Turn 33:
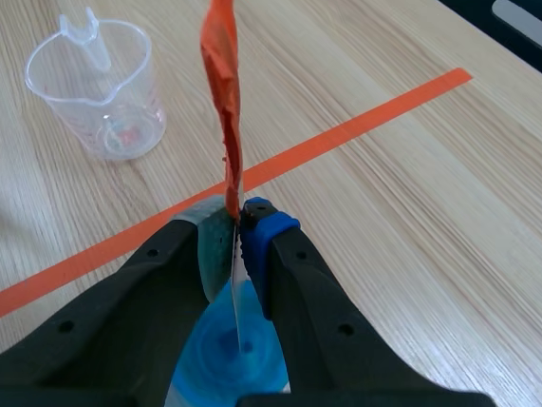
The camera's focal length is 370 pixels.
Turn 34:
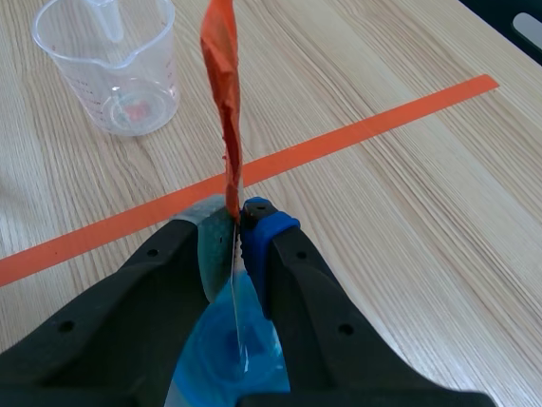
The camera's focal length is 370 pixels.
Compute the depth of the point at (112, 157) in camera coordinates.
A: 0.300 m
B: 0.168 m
A

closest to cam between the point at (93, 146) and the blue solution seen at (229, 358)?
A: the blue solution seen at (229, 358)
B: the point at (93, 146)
A

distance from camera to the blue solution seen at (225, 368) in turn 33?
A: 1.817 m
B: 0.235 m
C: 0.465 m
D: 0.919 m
B

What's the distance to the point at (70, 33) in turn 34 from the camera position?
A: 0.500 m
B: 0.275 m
B

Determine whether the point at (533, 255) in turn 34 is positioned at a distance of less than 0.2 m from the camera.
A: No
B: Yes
A

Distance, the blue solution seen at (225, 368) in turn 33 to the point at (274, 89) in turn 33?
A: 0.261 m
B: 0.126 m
A

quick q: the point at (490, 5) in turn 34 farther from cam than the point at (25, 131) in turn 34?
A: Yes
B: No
A

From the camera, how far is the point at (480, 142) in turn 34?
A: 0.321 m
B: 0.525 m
A

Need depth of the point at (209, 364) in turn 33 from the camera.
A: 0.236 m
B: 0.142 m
A

